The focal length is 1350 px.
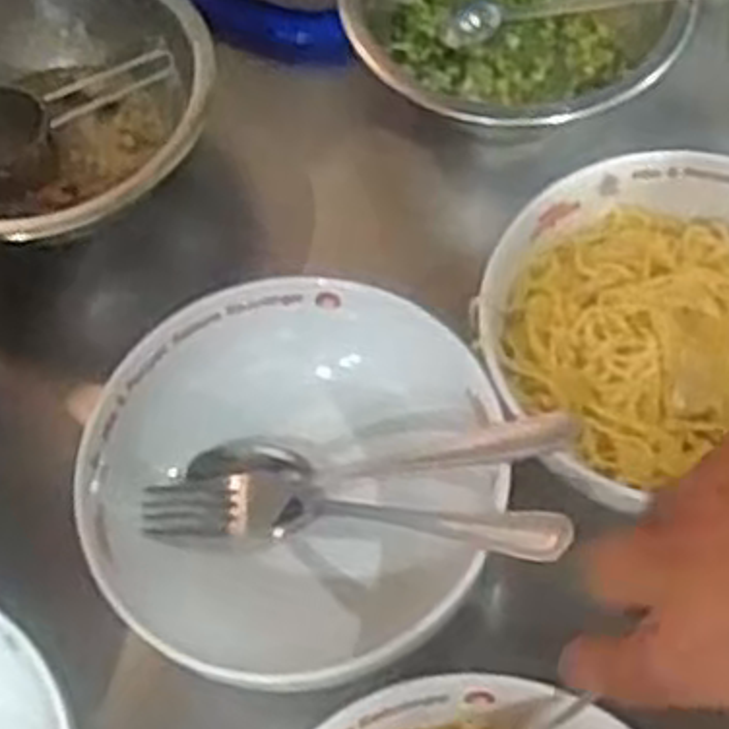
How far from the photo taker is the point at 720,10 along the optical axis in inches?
28.58

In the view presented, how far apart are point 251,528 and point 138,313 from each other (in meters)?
0.140

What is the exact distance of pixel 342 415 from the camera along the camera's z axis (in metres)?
0.605

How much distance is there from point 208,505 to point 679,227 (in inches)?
9.80

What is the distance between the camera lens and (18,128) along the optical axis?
684 mm

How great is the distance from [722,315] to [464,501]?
141mm

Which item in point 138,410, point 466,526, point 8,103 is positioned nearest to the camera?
point 466,526

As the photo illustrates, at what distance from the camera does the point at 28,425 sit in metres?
0.667

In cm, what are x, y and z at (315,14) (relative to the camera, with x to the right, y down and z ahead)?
(-2.7, -18.9, 71.9)

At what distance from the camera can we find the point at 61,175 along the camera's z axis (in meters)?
0.679

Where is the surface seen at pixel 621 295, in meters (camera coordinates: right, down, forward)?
(0.113, -0.030, 0.592)

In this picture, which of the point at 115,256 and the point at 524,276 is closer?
the point at 524,276

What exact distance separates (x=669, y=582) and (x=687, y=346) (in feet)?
0.719

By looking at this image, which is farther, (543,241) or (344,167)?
(344,167)

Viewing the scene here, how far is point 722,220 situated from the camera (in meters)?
0.616

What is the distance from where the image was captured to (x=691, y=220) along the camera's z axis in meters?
0.620

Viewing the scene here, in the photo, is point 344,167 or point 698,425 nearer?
point 698,425

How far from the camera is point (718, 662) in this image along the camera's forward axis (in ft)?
1.187

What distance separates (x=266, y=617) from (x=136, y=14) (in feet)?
1.074

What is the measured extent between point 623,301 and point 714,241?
59mm

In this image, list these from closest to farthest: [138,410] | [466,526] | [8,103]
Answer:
[466,526], [138,410], [8,103]

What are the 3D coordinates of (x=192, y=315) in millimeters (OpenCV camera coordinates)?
(-74, -21, 582)

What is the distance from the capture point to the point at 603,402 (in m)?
0.567
